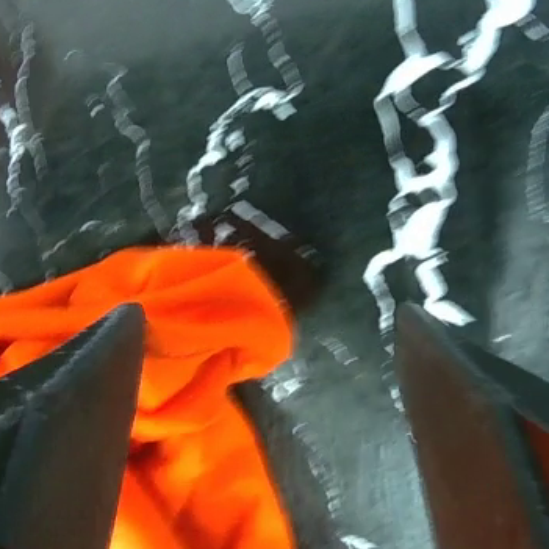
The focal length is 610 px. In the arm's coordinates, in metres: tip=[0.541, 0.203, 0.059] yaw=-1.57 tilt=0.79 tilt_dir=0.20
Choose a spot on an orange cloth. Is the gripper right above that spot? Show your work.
Orange cloth: at (202, 537)
Where the gripper would land: (276, 308)
Gap right in the picture ≈ -0.023 m
Gap up in the picture ≈ -0.069 m
Picture right, in the arm's axes = (cos(yaw), sin(yaw)) = (cos(-1.57), sin(-1.57)) = (0.001, -1.000)
Picture up, in the arm's axes = (-sin(yaw), cos(yaw)) = (1.000, 0.001)
Move = gap right * picture right + gap up * picture up = -0.023 * (0.001, -1.000) + (-0.069) * (1.000, 0.001) = (-0.069, 0.023) m
Target = tip + move = (0.541, 0.203) + (-0.069, 0.023) = (0.472, 0.226) m
Length of the move = sqrt((-0.069)^2 + 0.023^2) = 0.073 m
Lined up (within 0.02 m)? 0.073 >= 0.02, so no
